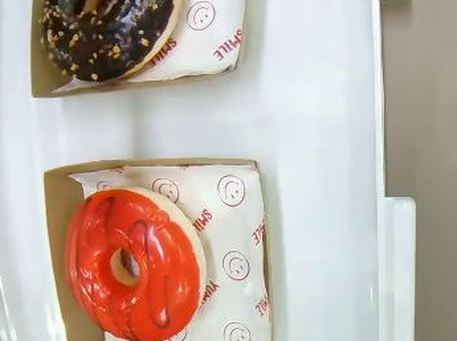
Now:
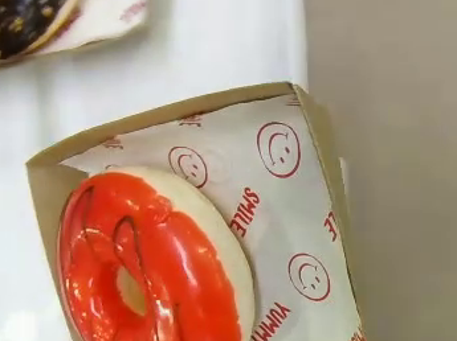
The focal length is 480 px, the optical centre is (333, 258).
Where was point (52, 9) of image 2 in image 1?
[149, 41]
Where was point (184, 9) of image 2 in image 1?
[275, 49]
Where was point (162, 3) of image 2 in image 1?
[254, 42]
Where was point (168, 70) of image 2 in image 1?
[259, 106]
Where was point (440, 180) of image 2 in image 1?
out of view
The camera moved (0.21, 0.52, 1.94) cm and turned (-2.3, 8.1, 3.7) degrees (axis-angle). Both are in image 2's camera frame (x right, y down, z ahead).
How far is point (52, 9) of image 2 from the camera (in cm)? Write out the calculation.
In image 1: (149, 41)
Lens distortion: too large to triangulate
Depth ≈ 18.3 cm
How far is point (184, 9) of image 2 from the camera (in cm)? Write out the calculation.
In image 1: (275, 49)
Lens distortion: too large to triangulate
Depth ≈ 20.4 cm
